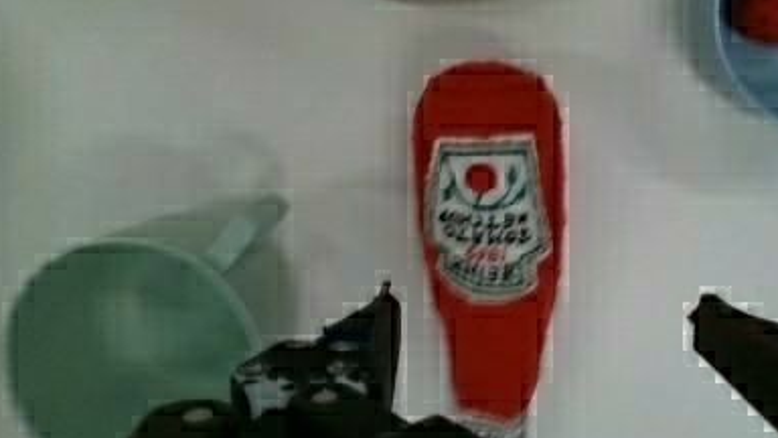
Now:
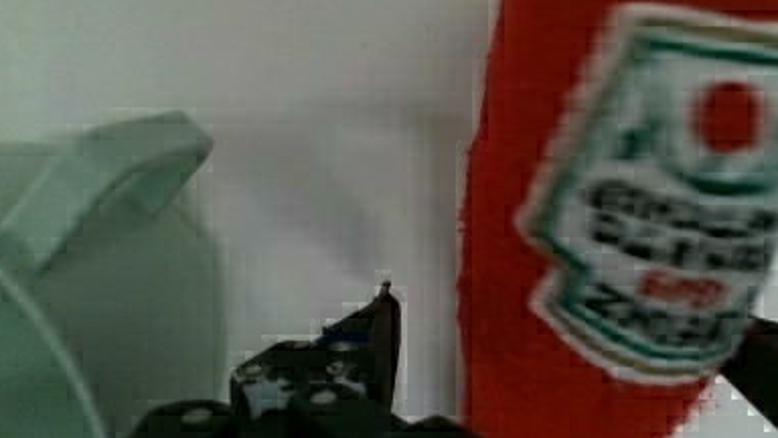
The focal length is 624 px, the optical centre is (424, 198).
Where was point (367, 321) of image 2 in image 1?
on the gripper
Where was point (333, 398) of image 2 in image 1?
on the gripper
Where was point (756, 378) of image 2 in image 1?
on the gripper
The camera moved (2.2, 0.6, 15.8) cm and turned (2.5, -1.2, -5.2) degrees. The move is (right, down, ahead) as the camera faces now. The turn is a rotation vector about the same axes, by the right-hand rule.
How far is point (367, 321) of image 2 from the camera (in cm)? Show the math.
Match in image 1: it moves with the camera, so can't triangulate
Estimated depth ~ 13.7 cm
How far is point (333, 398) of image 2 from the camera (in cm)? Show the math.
Match in image 1: it moves with the camera, so can't triangulate
Estimated depth ~ 10.1 cm
